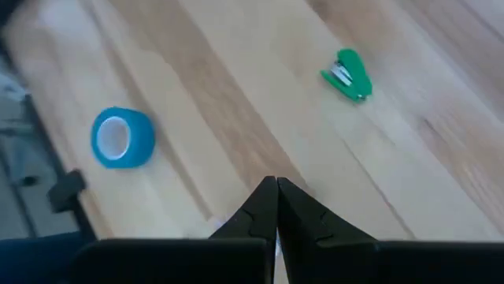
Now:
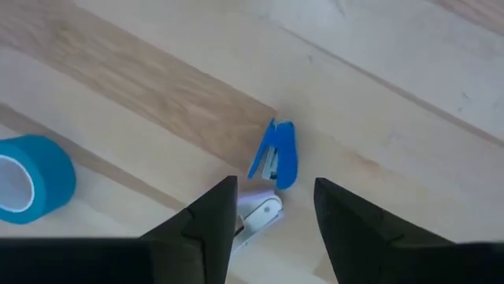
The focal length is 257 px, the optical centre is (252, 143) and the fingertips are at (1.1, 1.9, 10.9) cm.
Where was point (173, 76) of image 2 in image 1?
[251, 126]
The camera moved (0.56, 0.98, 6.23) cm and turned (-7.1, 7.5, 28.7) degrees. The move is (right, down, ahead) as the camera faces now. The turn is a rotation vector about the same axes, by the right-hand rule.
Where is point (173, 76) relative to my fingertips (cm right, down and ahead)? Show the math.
Match in image 1: (251, 126)
Lens distortion: small
With the camera's turn undone = (251, 126) rotated by (7.1, -7.5, -28.7) degrees = (202, 106)
Disparity in y = 106 - 76 = 30 px
Pixels from centre = 106 - 143 = -37 px
Depth = (focal length × move down - pixels from centre × move ahead) / disparity = (257 × 0.98 - (-37) × 6.23) / 30 = (251.86 - (-230.51)) / 30 = 482.37 / 30 = 16.1 cm
Right of the camera = (x - centre x) × depth / focal length = (173 - 252) × 16.1 / 257 = -4.9 cm
Down from the camera = (y - centre y) × depth / focal length = (76 - 143) × 16.1 / 257 = -4.2 cm
From the fingertips = (right, down, depth) - fingertips = (-4.9, -4.2, 16.1) - (1.1, 1.9, 10.9) = (-6.0, -6.1, 5.2) cm
Would the fingertips close on that exact spot? no
